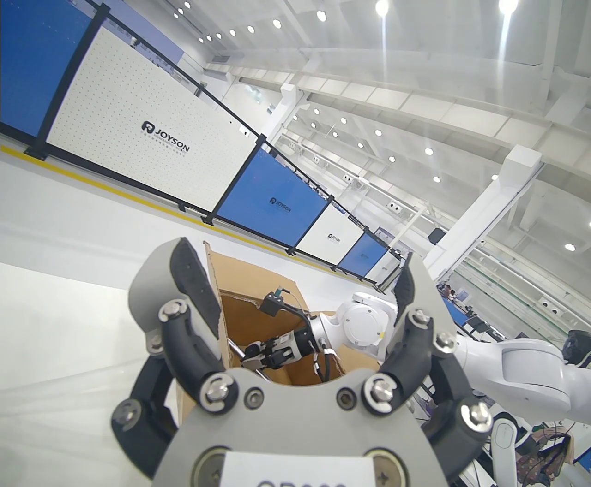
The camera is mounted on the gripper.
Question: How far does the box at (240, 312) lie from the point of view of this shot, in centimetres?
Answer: Maybe 52.8 cm.

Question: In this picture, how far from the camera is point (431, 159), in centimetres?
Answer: Close to 871.6 cm.

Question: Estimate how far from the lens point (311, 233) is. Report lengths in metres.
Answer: It's 3.778 m away.

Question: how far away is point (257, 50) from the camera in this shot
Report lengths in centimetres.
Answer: Point (257, 50) sits about 983.4 cm away.

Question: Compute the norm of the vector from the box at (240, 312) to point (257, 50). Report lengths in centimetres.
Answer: Looks like 1323.3 cm.

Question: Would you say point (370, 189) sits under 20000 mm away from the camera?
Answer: yes

